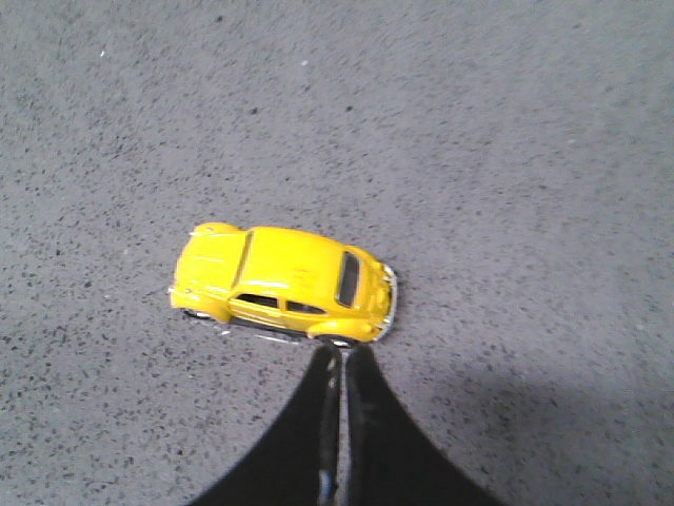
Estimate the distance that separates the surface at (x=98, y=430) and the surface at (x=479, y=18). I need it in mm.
About 352 millimetres apart.
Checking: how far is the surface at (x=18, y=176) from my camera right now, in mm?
It's roughly 302 millimetres from the lens.
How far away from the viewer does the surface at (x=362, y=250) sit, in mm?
Close to 259 millimetres.
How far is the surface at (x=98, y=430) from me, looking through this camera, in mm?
Looks like 236 millimetres.
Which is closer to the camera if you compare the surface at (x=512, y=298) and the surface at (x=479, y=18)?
Pretty sure it's the surface at (x=512, y=298).
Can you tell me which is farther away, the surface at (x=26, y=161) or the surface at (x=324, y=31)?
The surface at (x=324, y=31) is farther.
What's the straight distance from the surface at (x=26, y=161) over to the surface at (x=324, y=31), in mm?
That's roughly 210 millimetres.
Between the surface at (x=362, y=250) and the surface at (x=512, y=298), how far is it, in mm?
The distance is about 83 millimetres.
